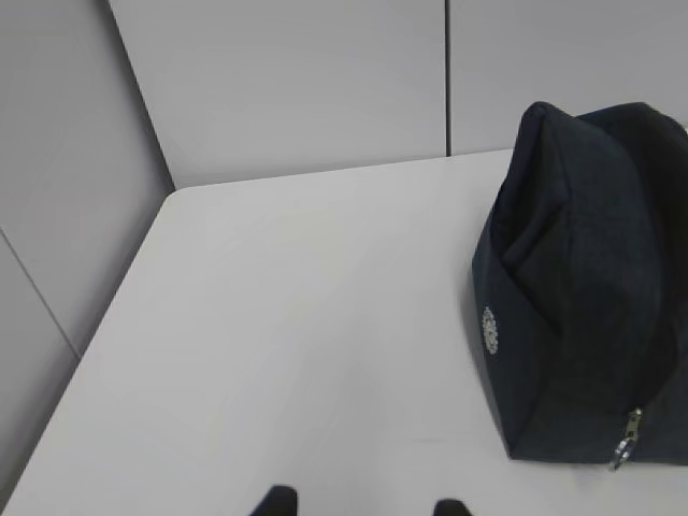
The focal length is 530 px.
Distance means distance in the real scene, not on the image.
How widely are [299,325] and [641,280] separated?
11.78 inches

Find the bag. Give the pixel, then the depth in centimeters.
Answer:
[585, 300], 29.9 centimeters

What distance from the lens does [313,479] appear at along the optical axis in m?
0.384

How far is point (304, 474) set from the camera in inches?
15.29

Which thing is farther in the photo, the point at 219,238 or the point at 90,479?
the point at 219,238

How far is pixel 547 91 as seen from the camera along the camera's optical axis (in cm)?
67.2

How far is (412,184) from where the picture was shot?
2.152ft

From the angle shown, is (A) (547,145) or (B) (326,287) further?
(B) (326,287)

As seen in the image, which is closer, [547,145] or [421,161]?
[547,145]

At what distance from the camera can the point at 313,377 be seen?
0.453 metres

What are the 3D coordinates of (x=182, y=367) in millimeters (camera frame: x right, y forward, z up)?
(-148, 485, -116)

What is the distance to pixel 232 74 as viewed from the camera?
65.8 centimetres

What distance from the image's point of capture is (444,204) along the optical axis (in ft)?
2.013

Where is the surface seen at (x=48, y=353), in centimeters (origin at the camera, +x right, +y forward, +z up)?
(-28.2, 51.0, -10.8)

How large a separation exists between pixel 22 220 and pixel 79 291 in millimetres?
106

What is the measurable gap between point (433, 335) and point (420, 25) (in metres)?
0.363

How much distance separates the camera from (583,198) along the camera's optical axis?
31.9cm

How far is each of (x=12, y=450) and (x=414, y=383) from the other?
1.139 feet
